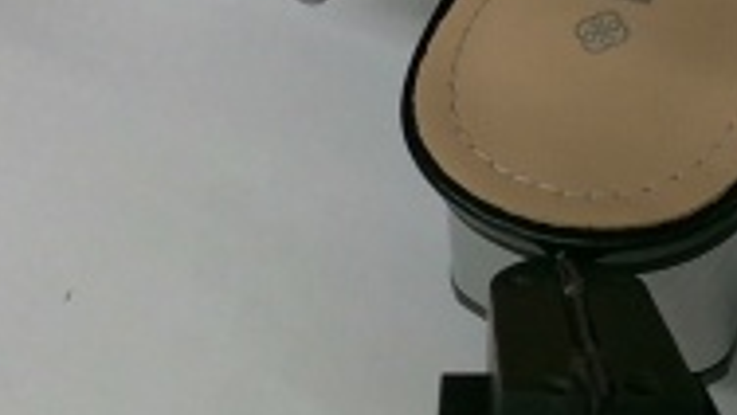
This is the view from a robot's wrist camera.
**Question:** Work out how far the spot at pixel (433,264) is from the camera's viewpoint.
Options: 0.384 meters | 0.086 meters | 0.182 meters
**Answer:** 0.182 meters

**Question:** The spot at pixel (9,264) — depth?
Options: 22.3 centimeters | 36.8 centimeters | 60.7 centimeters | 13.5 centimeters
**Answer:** 22.3 centimeters

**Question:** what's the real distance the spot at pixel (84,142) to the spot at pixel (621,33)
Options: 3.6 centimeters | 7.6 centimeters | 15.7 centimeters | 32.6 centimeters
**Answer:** 15.7 centimeters

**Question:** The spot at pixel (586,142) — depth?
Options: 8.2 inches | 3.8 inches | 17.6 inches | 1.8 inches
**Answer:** 3.8 inches

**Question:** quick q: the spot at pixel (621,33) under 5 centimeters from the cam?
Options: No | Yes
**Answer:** No

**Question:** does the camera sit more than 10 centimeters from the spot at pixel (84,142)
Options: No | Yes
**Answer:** Yes

